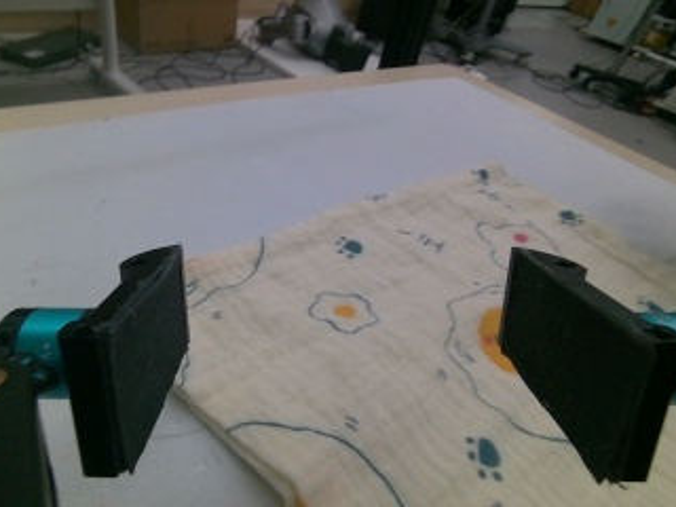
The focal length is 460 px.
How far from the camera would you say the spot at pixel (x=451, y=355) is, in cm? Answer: About 20.8 centimetres
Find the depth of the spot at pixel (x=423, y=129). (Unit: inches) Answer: About 15.6 inches
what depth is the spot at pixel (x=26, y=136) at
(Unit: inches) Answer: About 10.4 inches
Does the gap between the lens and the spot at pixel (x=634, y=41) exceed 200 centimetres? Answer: Yes
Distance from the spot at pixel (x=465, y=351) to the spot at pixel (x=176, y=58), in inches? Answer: About 90.8 inches
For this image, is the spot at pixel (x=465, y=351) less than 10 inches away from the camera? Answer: Yes
